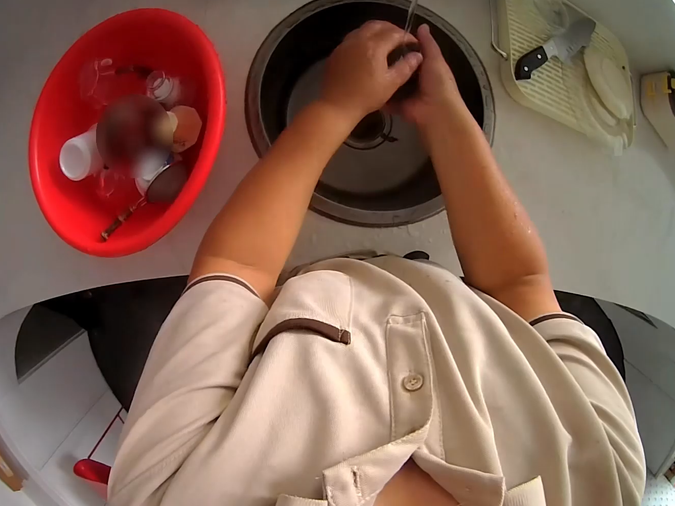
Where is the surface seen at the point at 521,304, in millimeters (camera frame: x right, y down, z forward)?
(170, 46, 251)

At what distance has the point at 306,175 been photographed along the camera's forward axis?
298 mm

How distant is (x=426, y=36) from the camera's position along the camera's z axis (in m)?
0.292

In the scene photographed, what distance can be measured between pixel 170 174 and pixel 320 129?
0.200 m

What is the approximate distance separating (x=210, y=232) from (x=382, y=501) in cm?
26.4

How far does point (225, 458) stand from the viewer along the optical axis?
5.06 inches

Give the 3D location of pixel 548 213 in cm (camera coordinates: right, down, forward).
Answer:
(35.5, -6.8, 44.2)

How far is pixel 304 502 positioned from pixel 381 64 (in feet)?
1.140

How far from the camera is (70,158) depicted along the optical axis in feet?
0.969

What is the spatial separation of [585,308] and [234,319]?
257.3 centimetres

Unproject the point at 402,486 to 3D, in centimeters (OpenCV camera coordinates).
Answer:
(3.8, 12.8, 13.6)

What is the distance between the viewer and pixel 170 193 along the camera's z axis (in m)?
0.348

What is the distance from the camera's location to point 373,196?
54.5 cm

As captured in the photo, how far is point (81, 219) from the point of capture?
30.4 cm

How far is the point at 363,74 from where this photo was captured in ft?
0.887

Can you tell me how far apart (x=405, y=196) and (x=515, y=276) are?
0.968ft

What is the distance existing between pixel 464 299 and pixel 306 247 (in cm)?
25.2

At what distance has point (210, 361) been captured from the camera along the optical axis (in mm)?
183
